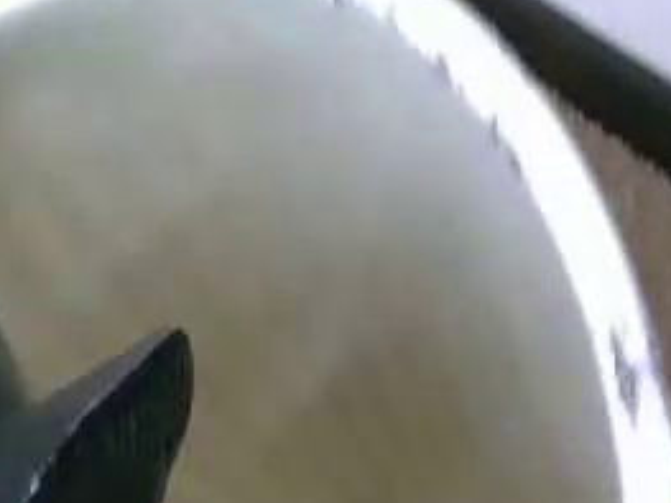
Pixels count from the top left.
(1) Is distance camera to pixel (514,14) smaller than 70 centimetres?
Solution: Yes.
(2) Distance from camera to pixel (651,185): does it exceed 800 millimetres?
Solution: No.
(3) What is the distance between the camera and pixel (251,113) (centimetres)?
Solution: 20.1 centimetres.
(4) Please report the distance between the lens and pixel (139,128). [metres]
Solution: 0.210 metres.
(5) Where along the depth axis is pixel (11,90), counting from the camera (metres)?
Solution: 0.205 metres.
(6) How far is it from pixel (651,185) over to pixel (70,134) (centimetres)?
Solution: 33.3 centimetres.
